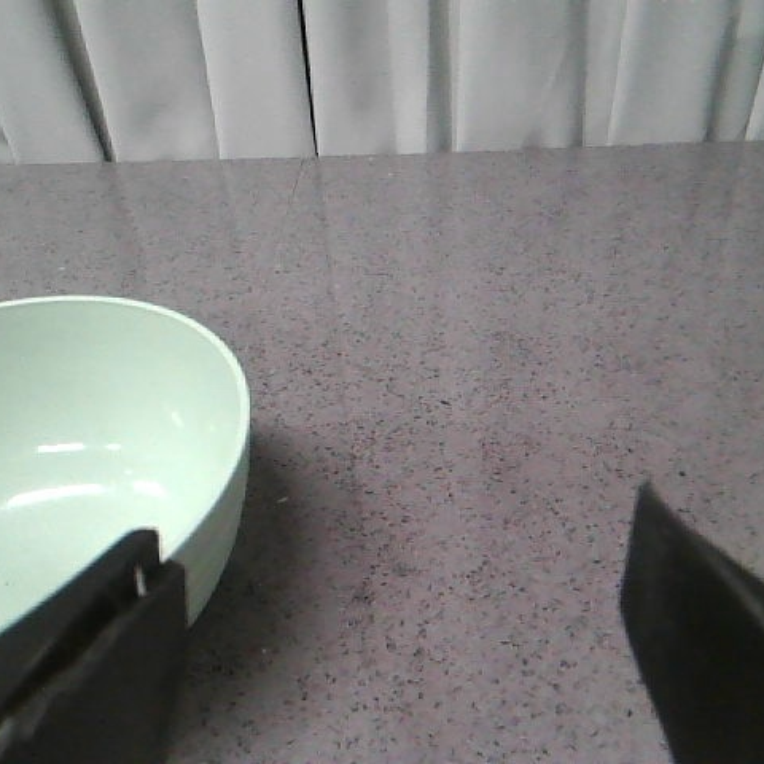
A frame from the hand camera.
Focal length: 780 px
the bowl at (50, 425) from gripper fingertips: 31 centimetres
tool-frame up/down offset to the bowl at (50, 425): 9 centimetres down
